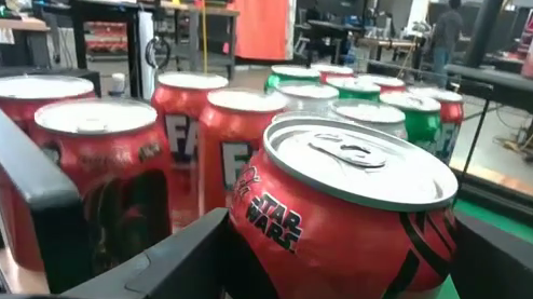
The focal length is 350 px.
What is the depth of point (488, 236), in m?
0.08
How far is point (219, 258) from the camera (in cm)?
9.1
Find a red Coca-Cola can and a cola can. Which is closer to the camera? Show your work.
Red Coca-Cola can: pixel (343, 223), depth ≈ 7.6 cm
Cola can: pixel (378, 116), depth ≈ 24.5 cm
Compare the depths: 7.6 < 24.5
Answer: red Coca-Cola can
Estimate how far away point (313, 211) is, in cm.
7.8
